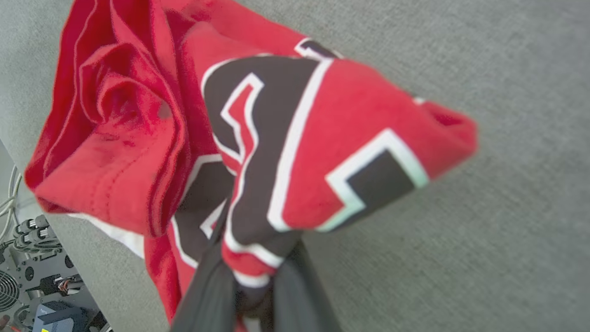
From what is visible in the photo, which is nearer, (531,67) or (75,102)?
(75,102)

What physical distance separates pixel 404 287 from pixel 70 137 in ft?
0.54

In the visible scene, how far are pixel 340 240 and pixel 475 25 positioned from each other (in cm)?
12.0

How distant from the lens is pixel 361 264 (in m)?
0.15

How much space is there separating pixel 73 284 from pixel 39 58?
1.438 ft

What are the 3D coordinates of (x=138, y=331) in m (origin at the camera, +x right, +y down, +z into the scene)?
(-0.105, 0.112, 0.192)

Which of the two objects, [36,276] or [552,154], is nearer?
[552,154]

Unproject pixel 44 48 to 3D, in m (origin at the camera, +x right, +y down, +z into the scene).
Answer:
(-0.223, -0.107, 0.249)

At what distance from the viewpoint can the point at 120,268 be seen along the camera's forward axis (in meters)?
0.20

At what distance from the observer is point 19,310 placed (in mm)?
625

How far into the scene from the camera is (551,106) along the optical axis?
14.5 cm

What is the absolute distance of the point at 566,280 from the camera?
0.432 ft

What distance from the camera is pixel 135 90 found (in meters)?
0.12

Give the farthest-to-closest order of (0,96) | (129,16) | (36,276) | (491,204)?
1. (36,276)
2. (0,96)
3. (491,204)
4. (129,16)

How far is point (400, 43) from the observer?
0.17m

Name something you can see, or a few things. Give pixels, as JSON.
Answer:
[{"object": "garment", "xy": [252, 144]}]

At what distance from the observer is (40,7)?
0.26 meters

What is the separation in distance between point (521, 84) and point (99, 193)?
7.13 inches
